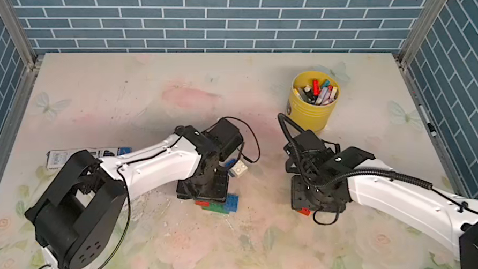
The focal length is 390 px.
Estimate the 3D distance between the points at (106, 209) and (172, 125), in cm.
55.3
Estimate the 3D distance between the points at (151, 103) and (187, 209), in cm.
33.6
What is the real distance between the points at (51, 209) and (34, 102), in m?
0.696
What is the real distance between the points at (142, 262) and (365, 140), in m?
0.640
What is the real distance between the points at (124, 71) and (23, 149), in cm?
35.8
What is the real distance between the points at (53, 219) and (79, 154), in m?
0.086
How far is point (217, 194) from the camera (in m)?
0.810
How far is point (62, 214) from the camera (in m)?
0.504
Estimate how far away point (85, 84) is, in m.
1.167
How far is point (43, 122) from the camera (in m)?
1.089
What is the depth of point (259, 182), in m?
0.966
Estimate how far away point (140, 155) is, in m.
0.576
